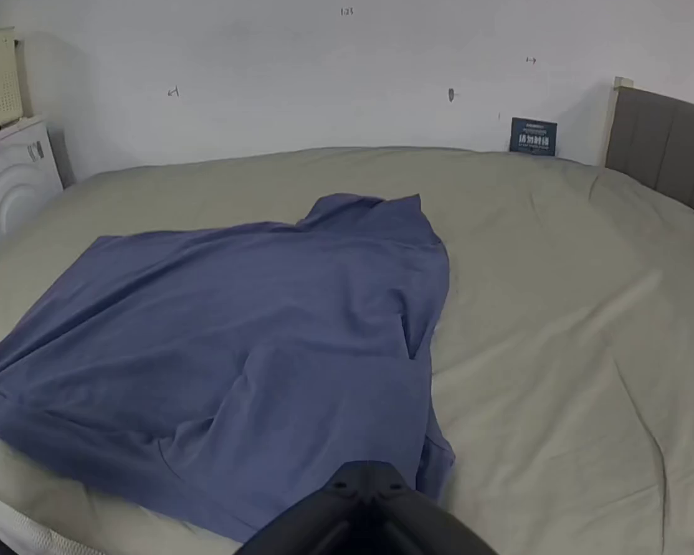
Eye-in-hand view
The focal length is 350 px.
- Camera-to-point at (192, 445) range in centimeters? A rough figure will do. Leave out the unit.
= 25
- distance from camera to the point at (70, 216) in centimeters? A rough figure will do. Leave out the unit.
= 81
- Along the viewing direction, how far away is the point at (177, 329) in centimeters? A rough figure will do. Leave out the unit.
= 37
- Depth of the point at (481, 33) from the viewer in centimeters? A rough figure will do. Leave out the unit.
= 94
- What is the distance between the camera and the point at (182, 205) in centimeters? A rough figure will do. Leave out the unit.
= 74
- Need depth of the point at (400, 50) from the camera. Answer in centimeters. A rough figure will do. Leave out the unit.
= 100
- What depth would a depth sensor at the camera report for the point at (468, 141) in centimeters? A rough figure will do. Leave out the unit.
= 114
- Can you estimate how far the point at (481, 33) is from the point at (192, 445) in centimeters? A rough figure will do. Leave out the unit.
= 129
